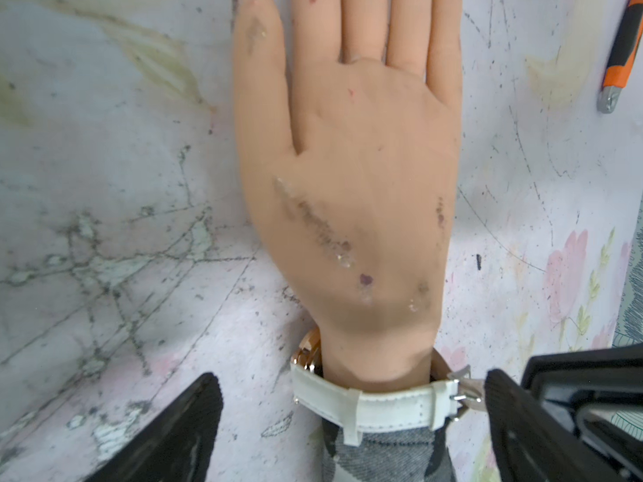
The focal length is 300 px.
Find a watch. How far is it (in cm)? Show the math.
Position in the image: (421, 407)
Endpoints: (292, 379), (465, 411)
Span in the image = √((465 − 292)² + (411 − 379)²) = 176 px
Physical span ≈ 7.4 cm
Depth = focal length × physical span ÷ span in the image = 300 × 7.4 ÷ 176 = 12.6 cm
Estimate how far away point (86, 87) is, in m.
0.084
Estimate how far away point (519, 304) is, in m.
0.266
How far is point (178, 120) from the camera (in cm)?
9.7
